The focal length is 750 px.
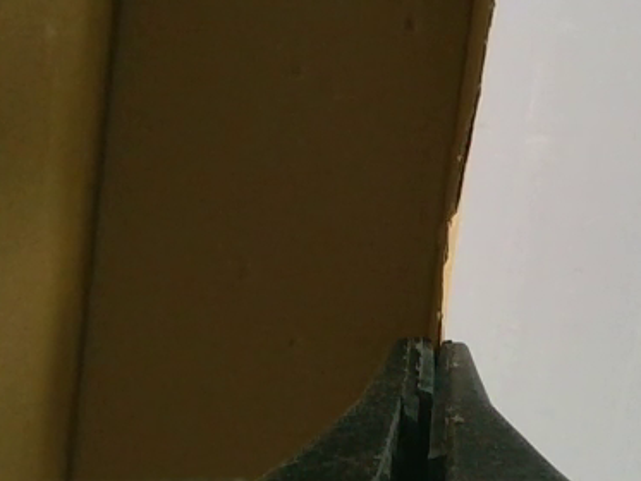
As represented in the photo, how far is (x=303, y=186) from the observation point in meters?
0.195

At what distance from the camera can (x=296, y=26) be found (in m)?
0.192

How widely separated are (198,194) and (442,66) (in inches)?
2.85

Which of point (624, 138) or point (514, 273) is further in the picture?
point (514, 273)

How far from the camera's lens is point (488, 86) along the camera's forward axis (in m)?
0.627

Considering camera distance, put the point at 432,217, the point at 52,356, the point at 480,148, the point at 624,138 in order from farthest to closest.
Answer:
the point at 480,148 > the point at 624,138 > the point at 52,356 > the point at 432,217

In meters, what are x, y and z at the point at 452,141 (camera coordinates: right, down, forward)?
(0.032, -0.024, 0.180)

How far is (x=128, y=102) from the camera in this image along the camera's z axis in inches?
8.28

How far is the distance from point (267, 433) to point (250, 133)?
3.09 inches

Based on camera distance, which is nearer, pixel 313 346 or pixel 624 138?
pixel 313 346

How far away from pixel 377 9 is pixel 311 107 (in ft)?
0.096

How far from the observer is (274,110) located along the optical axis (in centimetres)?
19.6

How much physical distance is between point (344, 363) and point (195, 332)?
42 mm

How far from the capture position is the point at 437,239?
0.181 metres

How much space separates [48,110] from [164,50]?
0.032 metres

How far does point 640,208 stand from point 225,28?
0.497m

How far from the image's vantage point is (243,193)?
20.1 cm

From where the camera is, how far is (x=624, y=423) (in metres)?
0.623

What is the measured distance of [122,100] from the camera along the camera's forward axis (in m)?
0.211

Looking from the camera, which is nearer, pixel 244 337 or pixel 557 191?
pixel 244 337

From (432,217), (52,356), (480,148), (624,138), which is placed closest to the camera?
(432,217)

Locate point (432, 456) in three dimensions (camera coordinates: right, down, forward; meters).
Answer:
(0.013, 0.025, 0.087)

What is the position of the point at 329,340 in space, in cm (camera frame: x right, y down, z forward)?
(0.3, 2.6, 19.3)
